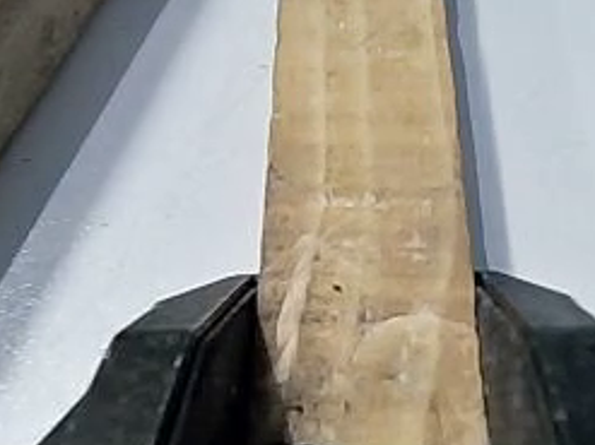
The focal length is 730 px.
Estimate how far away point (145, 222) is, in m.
0.115
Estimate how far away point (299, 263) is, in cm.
9.8
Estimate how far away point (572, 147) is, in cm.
12.8
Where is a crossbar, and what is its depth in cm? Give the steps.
Pixel: (352, 61)
Edges: (267, 184), (464, 181)
Size in the image = √((464 − 267)² + (184 − 181)²) = 197 px
Real size ≈ 2.9 cm
Distance = focal length × real size ÷ size in the image = 730 × 2.9 ÷ 197 = 10.7 cm
